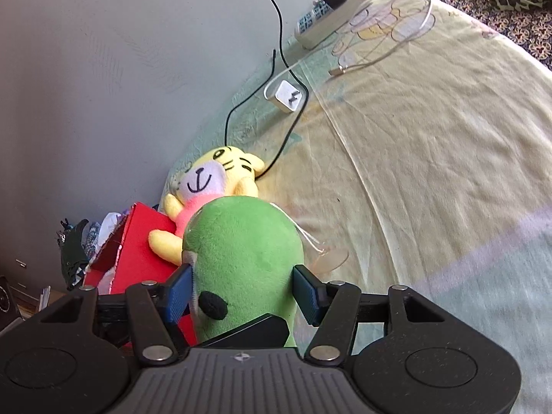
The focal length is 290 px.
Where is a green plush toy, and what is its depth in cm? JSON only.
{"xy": [242, 245], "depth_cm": 12.9}
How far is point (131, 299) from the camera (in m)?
0.081
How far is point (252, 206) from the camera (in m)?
0.145
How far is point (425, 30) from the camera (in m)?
0.234
